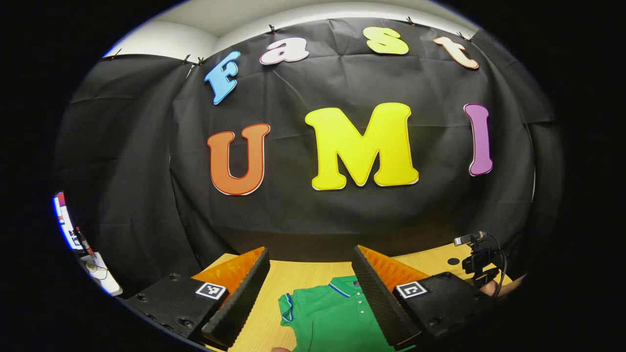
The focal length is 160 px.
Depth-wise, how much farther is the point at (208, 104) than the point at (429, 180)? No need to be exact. 77 mm
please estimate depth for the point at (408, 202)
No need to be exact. 419 mm
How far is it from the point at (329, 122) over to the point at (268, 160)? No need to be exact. 227 mm
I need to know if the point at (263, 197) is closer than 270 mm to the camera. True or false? false
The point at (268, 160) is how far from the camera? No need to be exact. 470 mm
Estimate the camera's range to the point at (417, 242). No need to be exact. 438 mm
